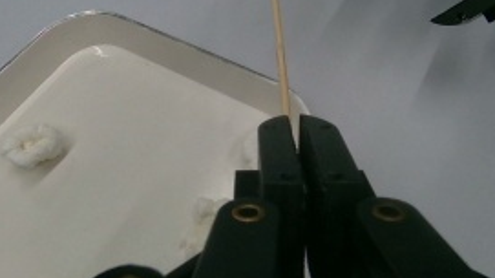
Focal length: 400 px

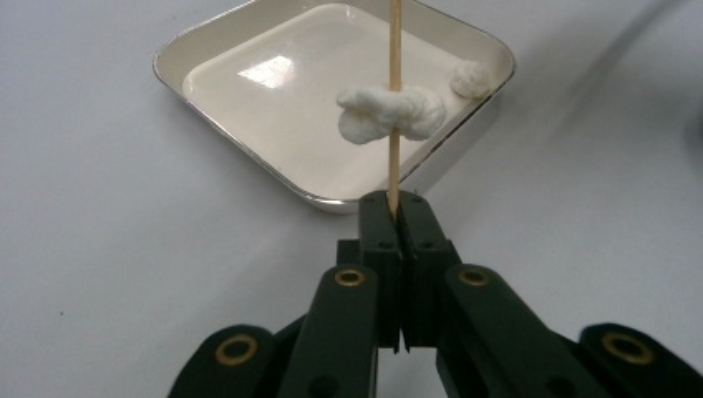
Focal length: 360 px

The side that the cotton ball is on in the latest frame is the right.
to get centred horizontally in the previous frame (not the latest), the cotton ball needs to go right.
